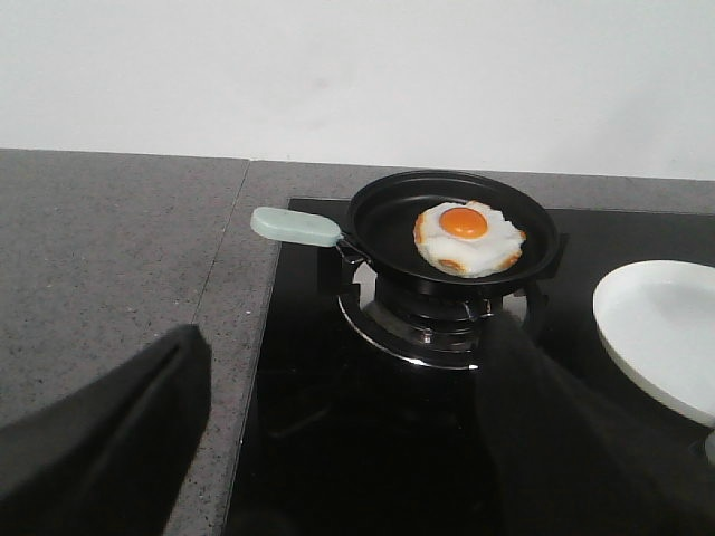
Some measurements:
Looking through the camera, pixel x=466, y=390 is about 40.1 cm away.
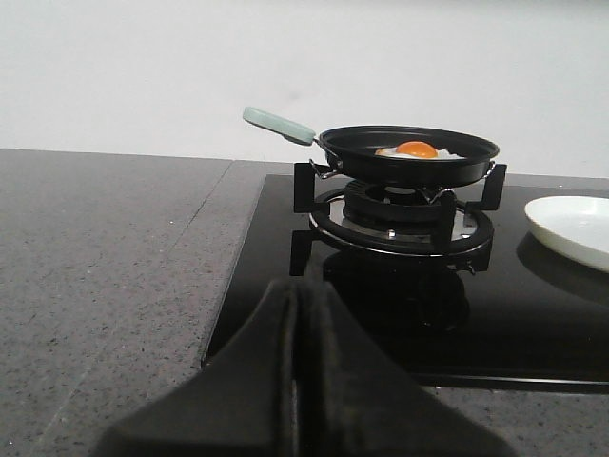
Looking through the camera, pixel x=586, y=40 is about 67.8 cm away.
